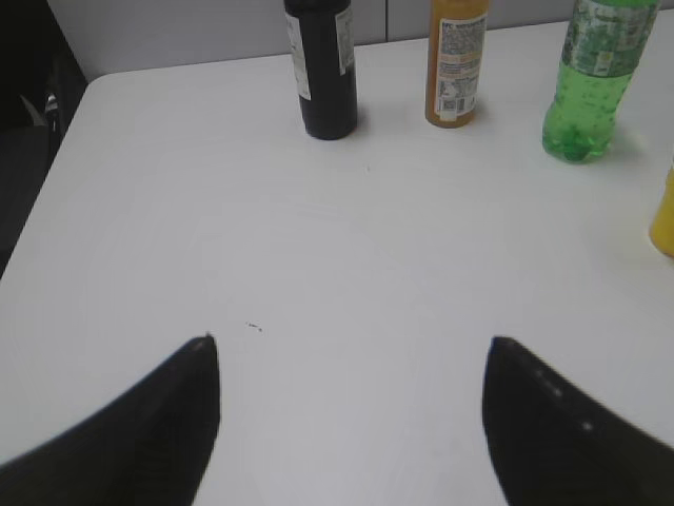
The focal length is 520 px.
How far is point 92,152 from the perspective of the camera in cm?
54.3

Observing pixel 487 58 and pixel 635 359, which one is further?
pixel 487 58

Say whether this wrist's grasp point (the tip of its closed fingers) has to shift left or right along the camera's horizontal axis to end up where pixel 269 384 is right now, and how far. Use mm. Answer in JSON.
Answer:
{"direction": "left", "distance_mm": 51}

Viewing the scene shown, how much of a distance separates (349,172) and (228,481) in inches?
11.52

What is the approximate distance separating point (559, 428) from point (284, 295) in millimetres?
333

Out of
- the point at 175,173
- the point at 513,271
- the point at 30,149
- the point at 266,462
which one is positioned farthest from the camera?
the point at 30,149

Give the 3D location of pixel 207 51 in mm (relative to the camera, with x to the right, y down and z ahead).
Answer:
(-165, -232, 647)

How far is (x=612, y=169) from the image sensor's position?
1.546ft

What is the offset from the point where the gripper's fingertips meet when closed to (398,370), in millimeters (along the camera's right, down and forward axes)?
(38, 58, 234)

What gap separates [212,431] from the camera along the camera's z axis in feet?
0.37

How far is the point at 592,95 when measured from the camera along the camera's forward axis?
1.412ft

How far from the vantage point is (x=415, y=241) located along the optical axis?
1.419 ft

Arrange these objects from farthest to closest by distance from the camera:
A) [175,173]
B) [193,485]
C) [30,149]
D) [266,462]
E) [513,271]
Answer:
[30,149], [175,173], [513,271], [266,462], [193,485]

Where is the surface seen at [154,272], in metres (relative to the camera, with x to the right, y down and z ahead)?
(-0.155, 0.029, 0.432)

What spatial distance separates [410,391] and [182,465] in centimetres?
26.3

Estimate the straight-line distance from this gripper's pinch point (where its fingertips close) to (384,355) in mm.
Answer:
249

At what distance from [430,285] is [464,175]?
13.6 centimetres

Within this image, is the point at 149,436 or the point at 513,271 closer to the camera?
the point at 149,436

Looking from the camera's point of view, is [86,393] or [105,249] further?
[105,249]

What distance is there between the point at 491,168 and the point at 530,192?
46mm

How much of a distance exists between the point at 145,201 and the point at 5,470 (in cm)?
45.0

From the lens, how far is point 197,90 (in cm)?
61.7

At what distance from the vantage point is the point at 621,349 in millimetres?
349

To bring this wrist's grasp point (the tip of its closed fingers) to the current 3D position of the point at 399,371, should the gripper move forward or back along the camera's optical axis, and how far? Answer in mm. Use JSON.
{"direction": "forward", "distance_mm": 233}

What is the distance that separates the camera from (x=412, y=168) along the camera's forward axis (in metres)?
0.50

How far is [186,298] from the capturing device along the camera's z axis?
41.2cm

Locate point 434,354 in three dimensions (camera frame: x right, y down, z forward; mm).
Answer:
(65, 81, 359)
